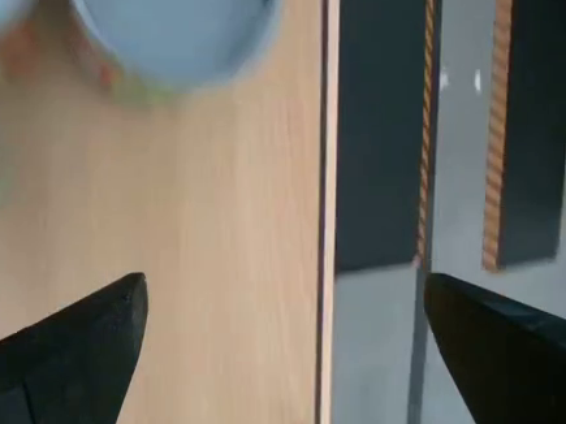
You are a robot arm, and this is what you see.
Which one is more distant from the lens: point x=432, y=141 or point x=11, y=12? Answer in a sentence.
Checking point x=432, y=141 against point x=11, y=12, the farther from the camera turns out to be point x=432, y=141.
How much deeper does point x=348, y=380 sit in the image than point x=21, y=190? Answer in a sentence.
The difference in camera distance, point x=348, y=380 minus point x=21, y=190, is 123.8 centimetres.
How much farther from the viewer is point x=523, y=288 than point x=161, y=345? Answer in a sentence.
Behind point x=161, y=345, at a greater camera distance, sits point x=523, y=288, by 159.0 centimetres.
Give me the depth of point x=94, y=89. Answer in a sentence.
The picture puts point x=94, y=89 at a depth of 16.4 centimetres.
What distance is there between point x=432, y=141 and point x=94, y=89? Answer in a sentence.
The Euclidean distance from point x=432, y=141 to point x=94, y=89 measures 141.9 centimetres.
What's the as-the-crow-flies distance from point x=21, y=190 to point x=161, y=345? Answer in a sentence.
Measured point to point, point x=21, y=190 and point x=161, y=345 are 9.1 centimetres apart.
